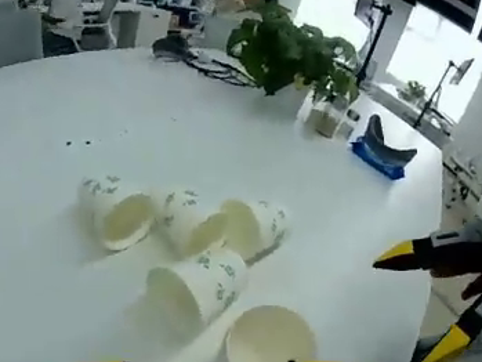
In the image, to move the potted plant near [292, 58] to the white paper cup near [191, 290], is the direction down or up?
down
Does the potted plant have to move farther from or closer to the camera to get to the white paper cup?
closer
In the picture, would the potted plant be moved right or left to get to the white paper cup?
left
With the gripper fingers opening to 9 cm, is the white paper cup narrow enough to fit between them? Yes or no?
yes
